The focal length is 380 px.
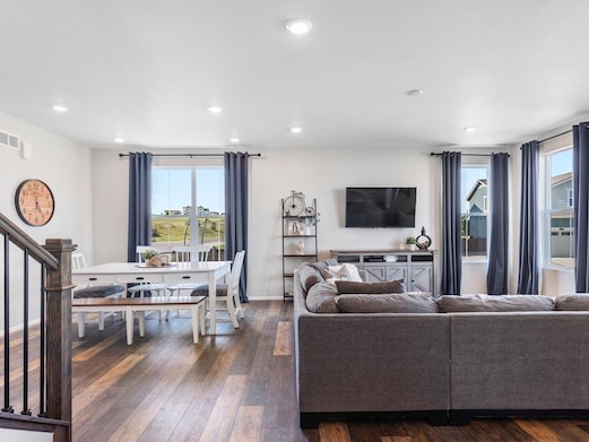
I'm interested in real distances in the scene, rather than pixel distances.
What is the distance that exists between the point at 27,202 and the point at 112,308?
6.44 feet

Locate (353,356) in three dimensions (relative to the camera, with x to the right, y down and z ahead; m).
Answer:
(0.35, 0.80, 2.24)

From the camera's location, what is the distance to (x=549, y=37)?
2.63 m

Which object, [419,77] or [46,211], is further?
[46,211]

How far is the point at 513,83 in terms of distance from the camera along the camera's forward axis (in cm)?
348

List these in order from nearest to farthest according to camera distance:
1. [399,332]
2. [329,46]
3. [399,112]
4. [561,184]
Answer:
1. [399,332]
2. [329,46]
3. [399,112]
4. [561,184]

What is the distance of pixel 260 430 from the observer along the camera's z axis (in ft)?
7.39

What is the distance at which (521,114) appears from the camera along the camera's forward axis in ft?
14.7

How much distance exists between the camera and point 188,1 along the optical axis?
7.29 feet

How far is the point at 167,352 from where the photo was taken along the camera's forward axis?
12.1 ft

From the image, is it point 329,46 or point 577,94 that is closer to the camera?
point 329,46

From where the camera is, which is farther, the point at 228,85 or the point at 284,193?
the point at 284,193

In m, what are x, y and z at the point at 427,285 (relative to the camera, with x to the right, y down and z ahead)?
(2.10, 1.01, 5.94)

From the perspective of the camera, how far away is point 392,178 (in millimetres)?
6349

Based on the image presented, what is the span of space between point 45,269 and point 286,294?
448 centimetres

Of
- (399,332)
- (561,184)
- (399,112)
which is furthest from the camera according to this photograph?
(561,184)

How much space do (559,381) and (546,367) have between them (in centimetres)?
11

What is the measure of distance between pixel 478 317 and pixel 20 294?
5189mm

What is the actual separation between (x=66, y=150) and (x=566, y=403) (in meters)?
6.32

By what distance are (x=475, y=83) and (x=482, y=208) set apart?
11.3ft

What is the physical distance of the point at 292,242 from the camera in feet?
20.8

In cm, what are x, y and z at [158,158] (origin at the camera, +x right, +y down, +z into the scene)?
(-223, -103, 626)

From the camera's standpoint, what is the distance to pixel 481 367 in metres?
2.23
